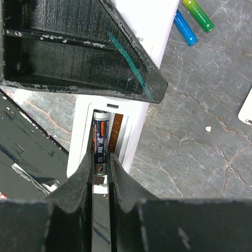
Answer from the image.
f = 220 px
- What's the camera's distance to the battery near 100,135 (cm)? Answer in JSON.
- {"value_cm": 13.5}
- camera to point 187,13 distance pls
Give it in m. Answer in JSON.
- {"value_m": 0.251}
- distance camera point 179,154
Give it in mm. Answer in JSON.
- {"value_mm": 295}
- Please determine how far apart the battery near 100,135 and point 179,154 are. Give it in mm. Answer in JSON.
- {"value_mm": 183}
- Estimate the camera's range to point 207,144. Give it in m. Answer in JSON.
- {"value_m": 0.292}
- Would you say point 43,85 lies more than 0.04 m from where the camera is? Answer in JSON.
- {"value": true}
